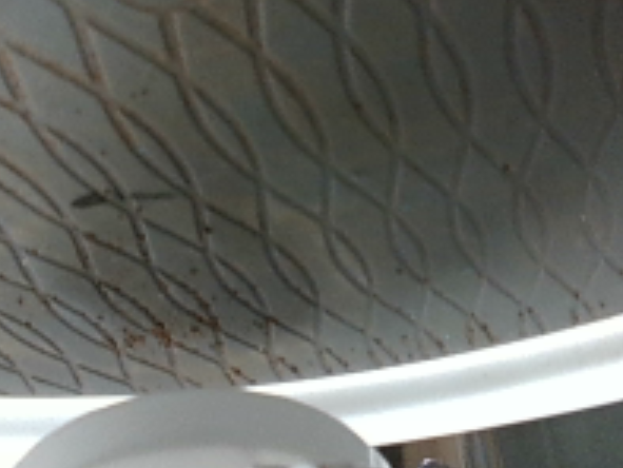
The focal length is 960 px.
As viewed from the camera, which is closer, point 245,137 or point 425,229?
point 245,137

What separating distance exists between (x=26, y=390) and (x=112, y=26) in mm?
110

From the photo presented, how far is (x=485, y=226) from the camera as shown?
0.490ft

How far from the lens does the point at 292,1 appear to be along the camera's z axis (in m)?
0.10

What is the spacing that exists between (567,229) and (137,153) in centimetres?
6.9

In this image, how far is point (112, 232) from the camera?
14.2cm

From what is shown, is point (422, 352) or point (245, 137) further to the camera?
point (422, 352)

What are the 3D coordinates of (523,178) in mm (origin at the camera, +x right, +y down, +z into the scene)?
(30, -8, 137)

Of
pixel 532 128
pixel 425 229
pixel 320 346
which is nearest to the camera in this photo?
pixel 532 128

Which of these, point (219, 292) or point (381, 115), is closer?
point (381, 115)

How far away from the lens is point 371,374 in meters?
0.20

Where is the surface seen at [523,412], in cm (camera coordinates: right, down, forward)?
(4.3, 3.6, 19.8)

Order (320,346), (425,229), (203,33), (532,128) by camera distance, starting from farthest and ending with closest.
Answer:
(320,346)
(425,229)
(532,128)
(203,33)

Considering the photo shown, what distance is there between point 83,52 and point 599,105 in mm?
63

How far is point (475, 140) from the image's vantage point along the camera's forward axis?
12.7 centimetres

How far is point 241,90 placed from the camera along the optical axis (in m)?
0.11

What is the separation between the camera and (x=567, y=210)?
14.6 cm

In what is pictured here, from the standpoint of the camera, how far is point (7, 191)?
0.13 metres

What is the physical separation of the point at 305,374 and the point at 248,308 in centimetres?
3.6

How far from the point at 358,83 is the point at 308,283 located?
2.20 inches

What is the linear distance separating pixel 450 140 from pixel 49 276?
0.222 feet

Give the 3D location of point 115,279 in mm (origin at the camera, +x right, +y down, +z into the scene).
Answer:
(-32, 7, 156)

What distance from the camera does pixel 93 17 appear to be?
0.328ft
